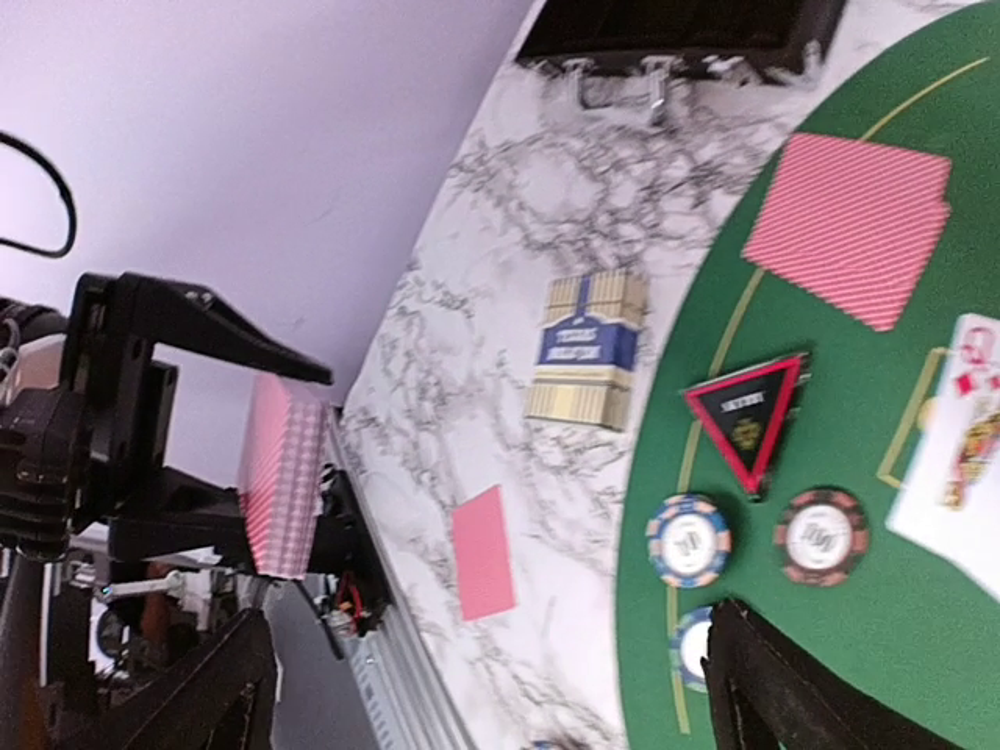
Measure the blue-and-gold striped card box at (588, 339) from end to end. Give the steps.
True size ≈ 8.7 cm
Opposite edges: (575, 421), (599, 272)
Size in pixels = sqrt((599 - 575)^2 + (421 - 272)^2) = 151 px
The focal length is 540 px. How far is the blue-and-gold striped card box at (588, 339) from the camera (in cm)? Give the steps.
Distance from the camera = focal length * true size / size in pixels = 540 * 8.7 / 151 = 31.1 cm
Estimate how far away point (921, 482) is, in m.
0.153
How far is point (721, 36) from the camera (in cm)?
23.7
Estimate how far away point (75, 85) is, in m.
0.388
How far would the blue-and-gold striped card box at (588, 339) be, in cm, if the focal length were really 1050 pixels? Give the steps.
Distance from the camera = focal length * true size / size in pixels = 1050 * 8.7 / 151 = 60.5 cm
